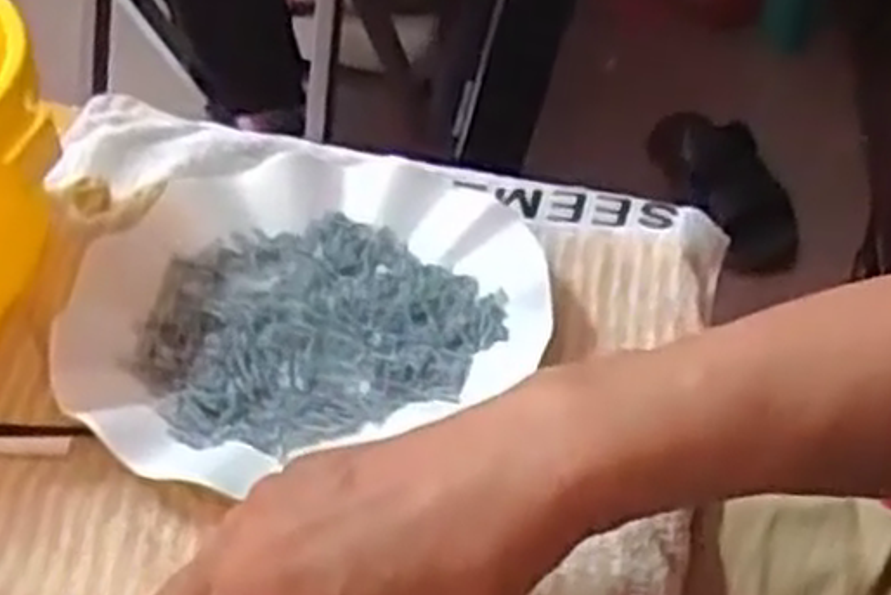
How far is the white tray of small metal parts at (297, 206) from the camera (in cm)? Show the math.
Edge pixels: (53, 322), (553, 322)
Physical size ≈ 20.0 cm
Apparent size = 553 - 53 = 500 px
Focal length ≈ 1260 px
Distance from the camera = focal length * physical size / apparent size = 1260 * 20.0 / 500 = 50.4 cm
